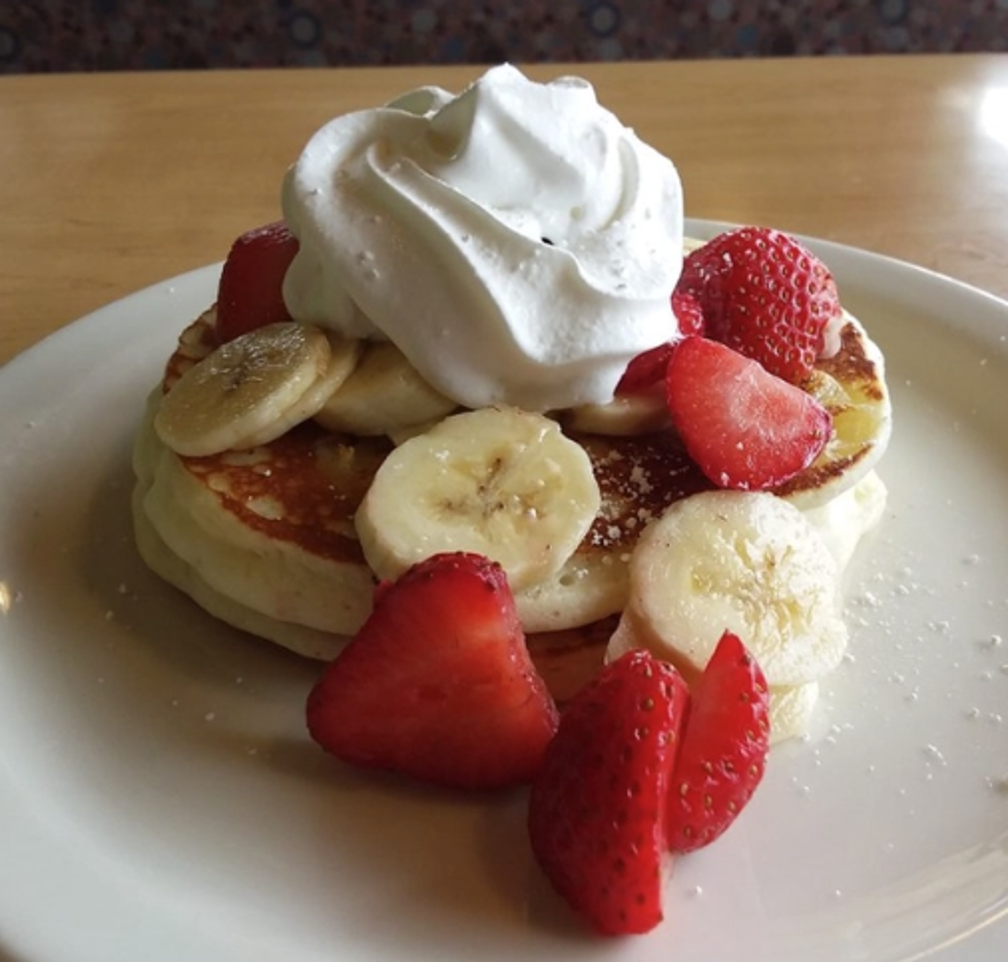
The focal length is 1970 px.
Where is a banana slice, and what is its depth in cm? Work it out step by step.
Position in the image: (481, 496)
Edges: (357, 512), (594, 482)
Size in the image = sqrt((594 - 357)**2 + (512 - 482)**2) = 239 px
Actual size ~ 3.6 cm
Depth = focal length * actual size / size in the image = 1970 * 3.6 / 239 = 29.7 cm
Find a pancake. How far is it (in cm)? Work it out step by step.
Position in the image: (319, 484)
Edges: (140, 544), (875, 479)
Size in the image = sqrt((875 - 140)**2 + (544 - 479)**2) = 738 px
Actual size ~ 11.6 cm
Depth = focal length * actual size / size in the image = 1970 * 11.6 / 738 = 31.0 cm
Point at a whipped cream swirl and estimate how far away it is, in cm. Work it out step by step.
Position in the image: (491, 238)
Edges: (283, 198), (678, 273)
Size in the image = sqrt((678 - 283)**2 + (273 - 198)**2) = 402 px
Actual size ~ 6.5 cm
Depth = focal length * actual size / size in the image = 1970 * 6.5 / 402 = 31.9 cm
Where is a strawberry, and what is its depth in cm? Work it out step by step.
Position in the image: (610, 793)
Edges: (592, 927), (630, 652)
Size in the image = sqrt((630 - 592)**2 + (927 - 652)**2) = 278 px
Actual size ~ 3.7 cm
Depth = focal length * actual size / size in the image = 1970 * 3.7 / 278 = 26.2 cm
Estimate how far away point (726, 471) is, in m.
0.305
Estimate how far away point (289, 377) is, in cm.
31.1
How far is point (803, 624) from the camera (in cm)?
29.5
